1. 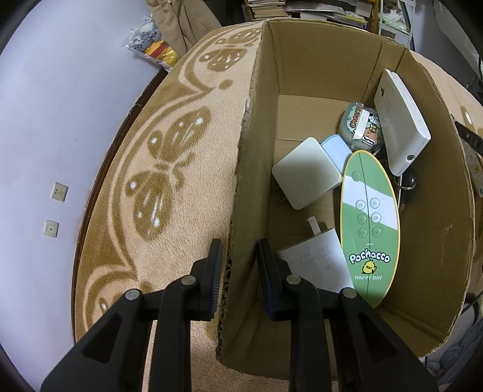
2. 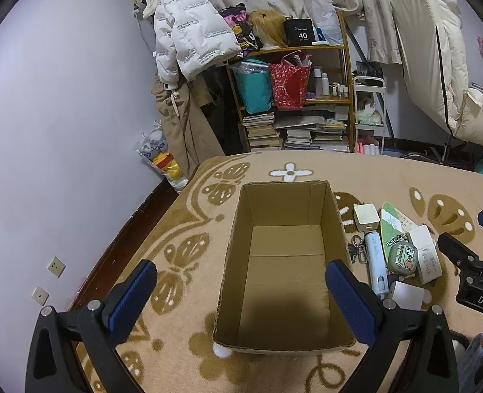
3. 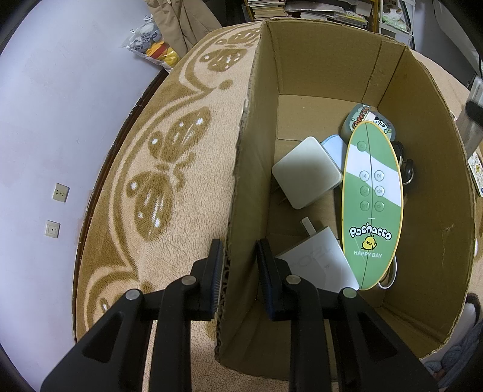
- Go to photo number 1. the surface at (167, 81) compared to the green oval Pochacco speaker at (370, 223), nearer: The green oval Pochacco speaker at (370, 223).
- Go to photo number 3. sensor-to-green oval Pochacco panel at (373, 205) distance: 12.0 cm.
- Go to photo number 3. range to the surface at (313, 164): 13.8 cm.
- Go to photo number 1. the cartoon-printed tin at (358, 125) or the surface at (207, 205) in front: The cartoon-printed tin at (358, 125).
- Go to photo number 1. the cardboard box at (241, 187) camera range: 8.0 cm.
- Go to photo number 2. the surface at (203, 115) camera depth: 110.6 cm.
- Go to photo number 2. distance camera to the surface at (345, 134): 109.5 cm.
